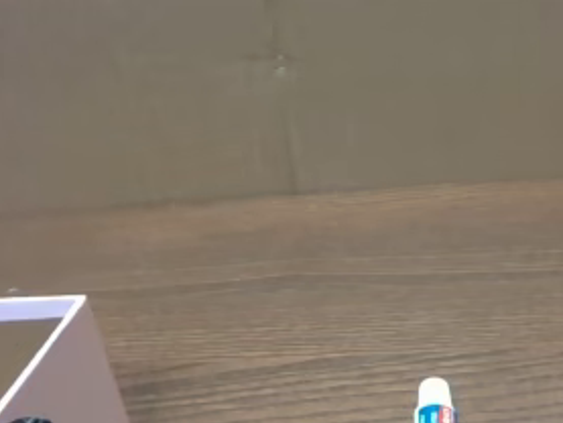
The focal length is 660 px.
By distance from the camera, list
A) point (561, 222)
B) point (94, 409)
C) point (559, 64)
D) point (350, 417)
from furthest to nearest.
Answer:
point (559, 64) > point (561, 222) > point (350, 417) > point (94, 409)

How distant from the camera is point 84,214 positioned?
2.247ft

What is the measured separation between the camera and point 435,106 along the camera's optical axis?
23.10 inches

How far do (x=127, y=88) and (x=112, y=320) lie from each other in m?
0.233

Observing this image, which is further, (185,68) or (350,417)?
(185,68)

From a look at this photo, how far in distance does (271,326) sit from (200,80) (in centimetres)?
26.2

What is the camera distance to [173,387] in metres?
0.412

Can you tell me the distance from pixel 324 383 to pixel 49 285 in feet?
0.887

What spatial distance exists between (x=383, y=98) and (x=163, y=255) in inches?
9.30

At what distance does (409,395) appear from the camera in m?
0.369

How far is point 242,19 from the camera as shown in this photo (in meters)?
0.583

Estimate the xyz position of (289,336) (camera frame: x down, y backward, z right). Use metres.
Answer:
(0.083, -0.440, 0.007)

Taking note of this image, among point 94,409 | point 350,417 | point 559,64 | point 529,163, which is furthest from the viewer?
point 529,163

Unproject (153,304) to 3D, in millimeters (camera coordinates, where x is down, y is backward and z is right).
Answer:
(69, -507, -93)

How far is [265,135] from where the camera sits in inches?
24.63

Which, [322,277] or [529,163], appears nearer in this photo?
[322,277]

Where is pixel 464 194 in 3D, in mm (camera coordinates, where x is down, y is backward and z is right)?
(-16, -593, 169)

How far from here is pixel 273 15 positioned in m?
0.577

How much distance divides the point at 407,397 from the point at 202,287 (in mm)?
204

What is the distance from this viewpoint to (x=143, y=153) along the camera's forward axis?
2.143 ft

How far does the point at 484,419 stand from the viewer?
0.341 m

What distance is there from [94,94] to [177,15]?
112 millimetres

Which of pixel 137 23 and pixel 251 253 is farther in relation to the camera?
pixel 137 23
